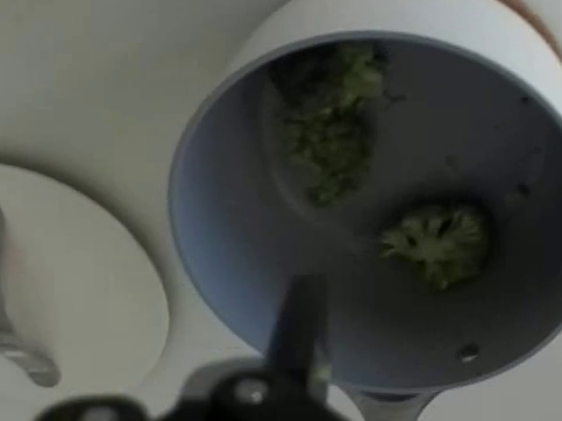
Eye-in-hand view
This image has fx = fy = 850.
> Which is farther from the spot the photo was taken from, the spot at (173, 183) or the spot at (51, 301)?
The spot at (51, 301).
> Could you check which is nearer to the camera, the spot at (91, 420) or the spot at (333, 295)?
The spot at (91, 420).
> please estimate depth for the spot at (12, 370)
25.1 in.
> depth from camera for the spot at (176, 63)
19.6 in.
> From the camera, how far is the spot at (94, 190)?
21.9 in.
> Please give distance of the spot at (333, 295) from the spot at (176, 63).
6.3 in.
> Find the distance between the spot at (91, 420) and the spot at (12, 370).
22.0 in.
